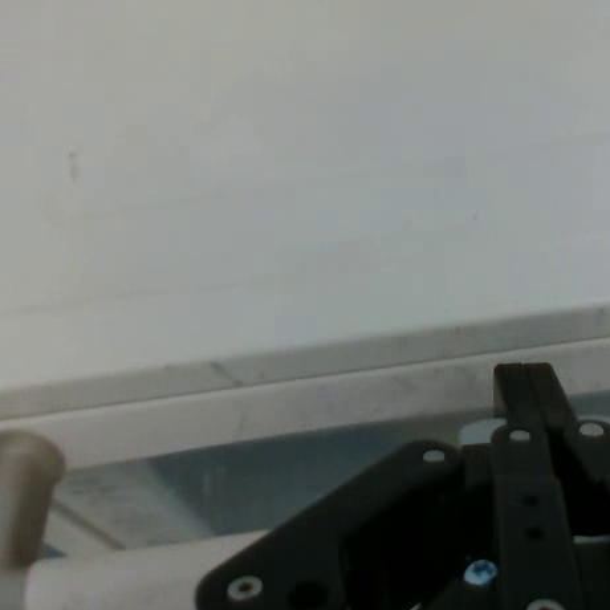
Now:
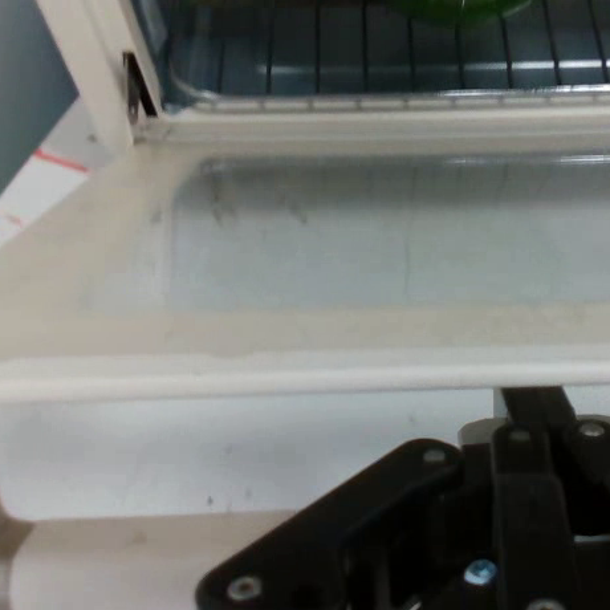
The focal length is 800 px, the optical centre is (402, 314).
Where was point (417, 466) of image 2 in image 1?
on the gripper
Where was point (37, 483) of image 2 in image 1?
out of view
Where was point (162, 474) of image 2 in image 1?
out of view
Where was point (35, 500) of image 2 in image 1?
out of view
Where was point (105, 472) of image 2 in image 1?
out of view
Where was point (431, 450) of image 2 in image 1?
on the gripper
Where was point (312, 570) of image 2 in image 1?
on the gripper
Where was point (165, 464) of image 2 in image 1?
out of view
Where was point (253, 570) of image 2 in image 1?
on the gripper
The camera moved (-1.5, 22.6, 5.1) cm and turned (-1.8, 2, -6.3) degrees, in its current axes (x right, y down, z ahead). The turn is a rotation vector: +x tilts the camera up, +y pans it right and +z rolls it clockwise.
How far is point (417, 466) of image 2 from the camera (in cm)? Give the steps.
In image 1: it moves with the camera, so can't triangulate
Depth by eye: about 13.8 cm
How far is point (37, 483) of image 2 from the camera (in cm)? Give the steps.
In image 1: out of view, so can't triangulate
Depth by eye: about 34.4 cm
